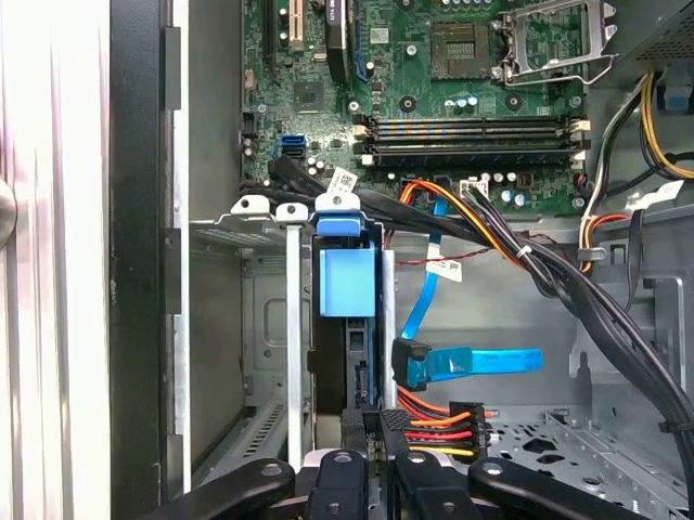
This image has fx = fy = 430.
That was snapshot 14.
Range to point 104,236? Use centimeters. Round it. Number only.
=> 34
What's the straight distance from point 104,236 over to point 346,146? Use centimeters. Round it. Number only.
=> 20
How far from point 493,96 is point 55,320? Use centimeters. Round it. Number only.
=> 38
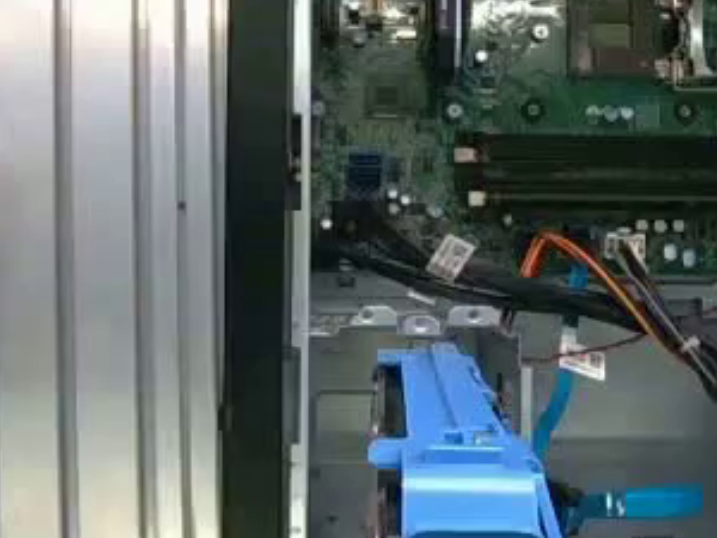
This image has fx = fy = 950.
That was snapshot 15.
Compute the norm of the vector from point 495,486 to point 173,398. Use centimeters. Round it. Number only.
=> 39
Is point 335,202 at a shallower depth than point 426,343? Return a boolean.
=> false
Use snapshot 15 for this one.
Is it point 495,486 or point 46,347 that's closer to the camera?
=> point 495,486
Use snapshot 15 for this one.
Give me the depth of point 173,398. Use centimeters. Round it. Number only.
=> 49
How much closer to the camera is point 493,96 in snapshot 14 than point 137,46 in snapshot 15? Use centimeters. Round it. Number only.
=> 18
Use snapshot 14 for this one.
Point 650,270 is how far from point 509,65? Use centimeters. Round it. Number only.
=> 17
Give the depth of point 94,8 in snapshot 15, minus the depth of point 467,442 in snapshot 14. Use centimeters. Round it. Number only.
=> 31
